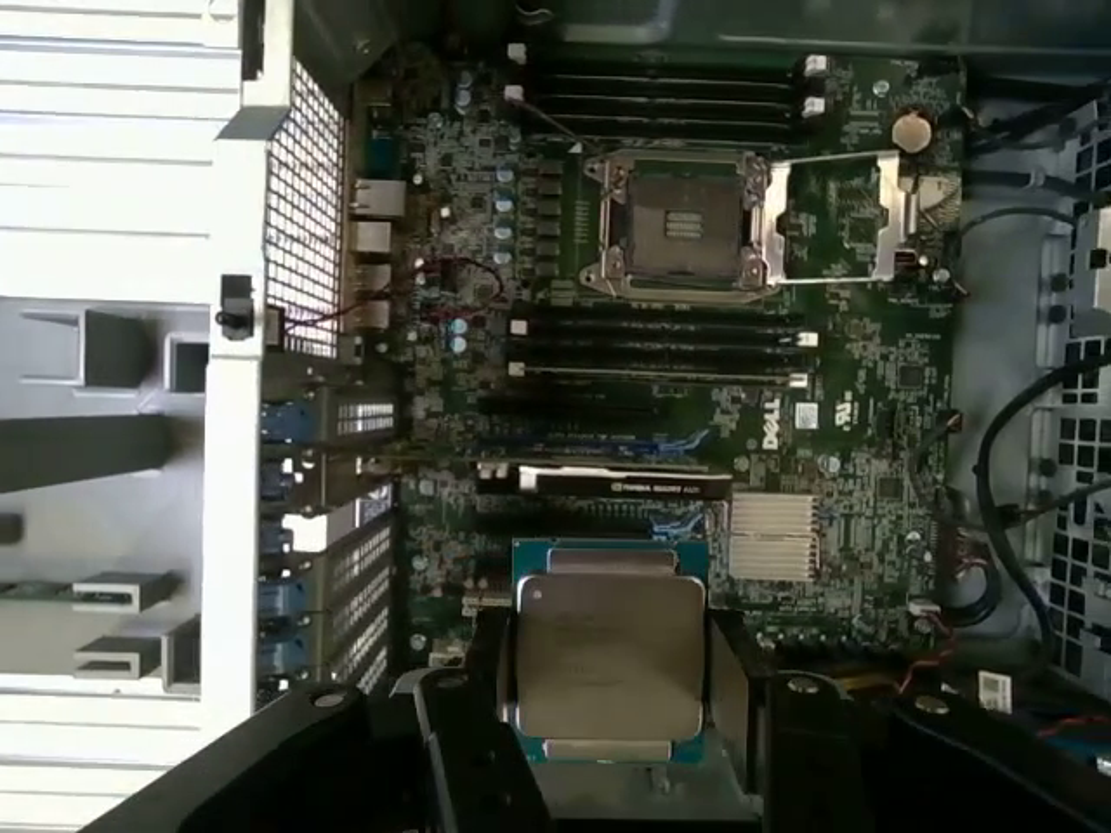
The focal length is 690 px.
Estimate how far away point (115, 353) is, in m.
0.35
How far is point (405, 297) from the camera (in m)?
0.35
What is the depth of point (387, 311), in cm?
33.9
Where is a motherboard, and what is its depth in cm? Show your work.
Position in the image: (684, 334)
Endpoints: (391, 360), (948, 355)
Size in pixels = √((948 − 391)² + (360 − 355)²) = 557 px
Physical size ≈ 29.0 cm
Depth = focal length × physical size / size in pixels = 690 × 29.0 / 557 = 35.9 cm
